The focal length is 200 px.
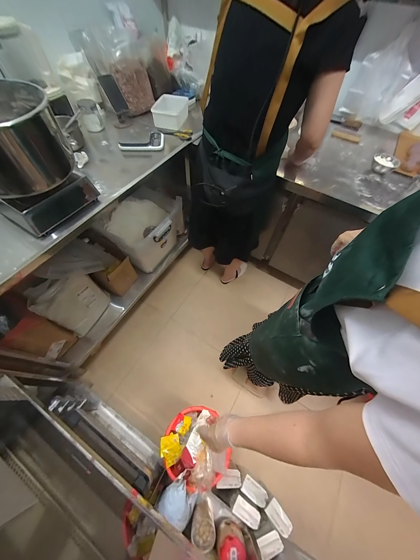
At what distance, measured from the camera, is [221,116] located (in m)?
0.788

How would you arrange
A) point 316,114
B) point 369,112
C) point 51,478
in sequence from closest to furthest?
point 51,478 → point 316,114 → point 369,112

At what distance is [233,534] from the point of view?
0.711 metres

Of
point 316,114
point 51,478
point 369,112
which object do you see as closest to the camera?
point 51,478

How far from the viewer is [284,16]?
703 millimetres

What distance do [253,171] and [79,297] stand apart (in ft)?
3.333

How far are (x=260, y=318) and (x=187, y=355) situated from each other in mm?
594

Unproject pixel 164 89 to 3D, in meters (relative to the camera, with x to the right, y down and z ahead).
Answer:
(-0.248, -1.050, 1.110)

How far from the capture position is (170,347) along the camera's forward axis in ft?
4.492

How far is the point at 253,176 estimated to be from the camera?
0.745 m

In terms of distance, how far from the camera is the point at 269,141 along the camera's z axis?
0.662m

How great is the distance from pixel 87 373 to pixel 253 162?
1321 mm

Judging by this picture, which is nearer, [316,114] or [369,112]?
[316,114]

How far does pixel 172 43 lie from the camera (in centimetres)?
124.1

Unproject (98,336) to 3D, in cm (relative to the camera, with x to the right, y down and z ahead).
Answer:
(-67.1, 34.2, 121.7)

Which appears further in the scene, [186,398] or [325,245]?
[325,245]

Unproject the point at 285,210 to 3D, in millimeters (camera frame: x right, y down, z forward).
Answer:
(391, -358, 1039)

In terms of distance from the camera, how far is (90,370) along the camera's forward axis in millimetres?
1139

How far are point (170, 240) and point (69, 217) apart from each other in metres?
0.671

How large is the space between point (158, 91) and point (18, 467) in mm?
1647

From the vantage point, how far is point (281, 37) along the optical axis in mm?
737

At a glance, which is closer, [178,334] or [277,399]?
[277,399]

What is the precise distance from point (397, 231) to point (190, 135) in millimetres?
1090
